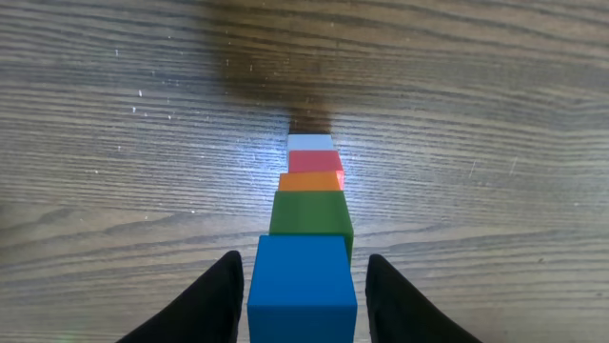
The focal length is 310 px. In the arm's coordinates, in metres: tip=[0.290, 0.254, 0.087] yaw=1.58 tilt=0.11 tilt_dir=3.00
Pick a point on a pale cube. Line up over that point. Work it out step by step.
Pale cube: pixel (311, 143)
Spot straight below the gripper: (304, 270)
Error right in the image ≈ 0.004 m
Error up in the image ≈ 0.017 m
Image right, in the arm's axes = (cos(yaw), sin(yaw)) = (cos(1.58), sin(1.58)) = (-0.009, 1.000)
Image up, in the arm's axes = (-sin(yaw), cos(yaw)) = (-1.000, -0.009)
Move = error right × image right + error up × image up = 0.004 × (-0.009, 1.000) + 0.017 × (-1.000, -0.009) = (-0.017, 0.004) m
Goal = tip + move = (0.290, 0.254) + (-0.017, 0.004) = (0.273, 0.258) m
Distance to move = √((-0.017)² + 0.004²) = 0.017 m
Lined up before moving (within 0.02 m)? 0.017 < 0.02, so yes
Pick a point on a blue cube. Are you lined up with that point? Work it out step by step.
Blue cube: pixel (303, 280)
Spot straight below the gripper: (304, 270)
Error right in the image ≈ 0.000 m
Error up in the image ≈ 0.011 m (measured parallel to the ground, though from here the point appears below the landing spot)
Image right, in the arm's axes = (cos(yaw), sin(yaw)) = (cos(1.58), sin(1.58)) = (-0.009, 1.000)
Image up, in the arm's axes = (-sin(yaw), cos(yaw)) = (-1.000, -0.009)
Move = error right × image right + error up × image up = 0.000 × (-0.009, 1.000) + 0.011 × (-1.000, -0.009) = (-0.011, 0.000) m
Goal = tip + move = (0.290, 0.254) + (-0.011, 0.000) = (0.279, 0.254) m
Distance to move = √((-0.011)² + 0.000²) = 0.011 m
Lined up (within 0.02 m)? 0.011 < 0.02, so yes
